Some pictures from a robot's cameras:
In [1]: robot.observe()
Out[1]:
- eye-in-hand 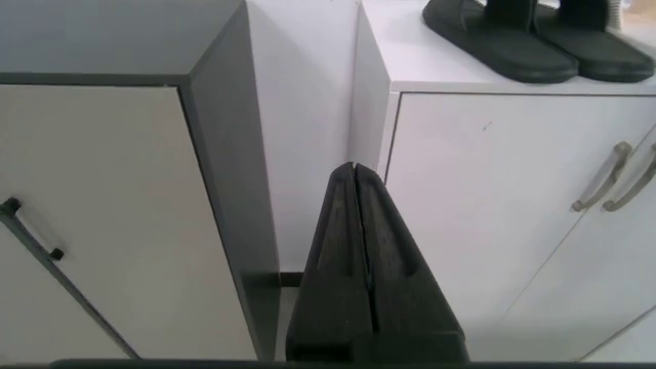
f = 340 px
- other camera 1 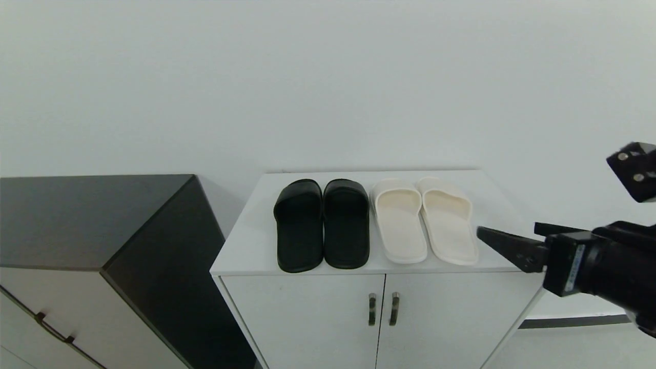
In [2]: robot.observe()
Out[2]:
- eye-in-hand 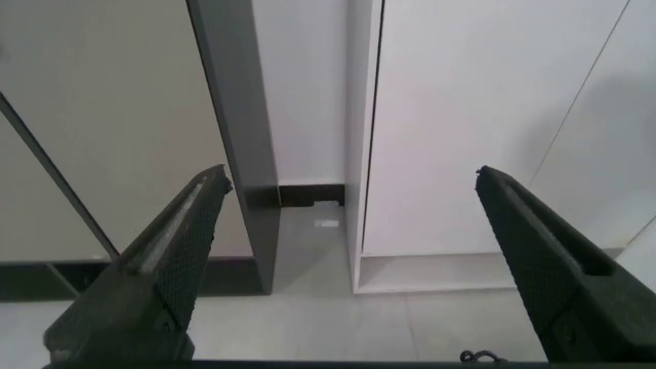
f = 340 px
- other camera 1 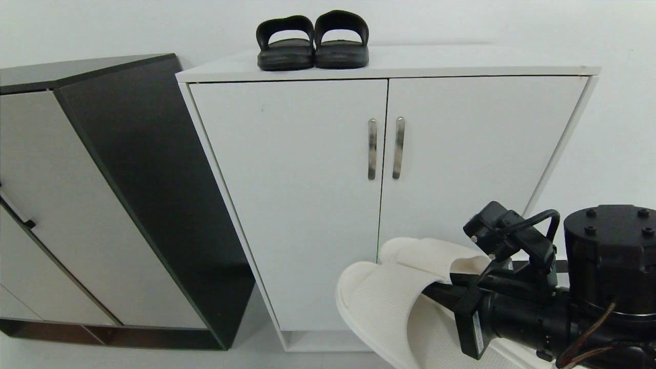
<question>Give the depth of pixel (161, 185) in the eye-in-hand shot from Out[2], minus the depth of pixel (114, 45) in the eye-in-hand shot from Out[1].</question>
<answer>13.8 cm.</answer>
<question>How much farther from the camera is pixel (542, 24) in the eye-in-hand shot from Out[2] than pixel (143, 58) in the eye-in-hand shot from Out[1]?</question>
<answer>3.8 cm.</answer>
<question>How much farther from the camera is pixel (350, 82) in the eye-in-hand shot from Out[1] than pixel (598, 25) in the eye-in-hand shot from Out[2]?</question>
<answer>16.2 cm.</answer>
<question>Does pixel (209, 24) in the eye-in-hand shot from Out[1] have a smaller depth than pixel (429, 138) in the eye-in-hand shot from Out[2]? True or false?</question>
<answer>True.</answer>
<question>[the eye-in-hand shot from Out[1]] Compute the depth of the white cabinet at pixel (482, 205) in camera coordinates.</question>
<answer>Approx. 30.3 cm.</answer>
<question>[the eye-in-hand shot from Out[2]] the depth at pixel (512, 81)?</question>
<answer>Approx. 31.4 cm.</answer>
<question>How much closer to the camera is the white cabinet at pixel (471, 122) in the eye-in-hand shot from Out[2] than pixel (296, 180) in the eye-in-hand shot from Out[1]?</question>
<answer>23.6 cm.</answer>
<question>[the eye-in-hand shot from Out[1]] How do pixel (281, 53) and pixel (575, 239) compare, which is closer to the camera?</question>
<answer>Pixel (575, 239).</answer>
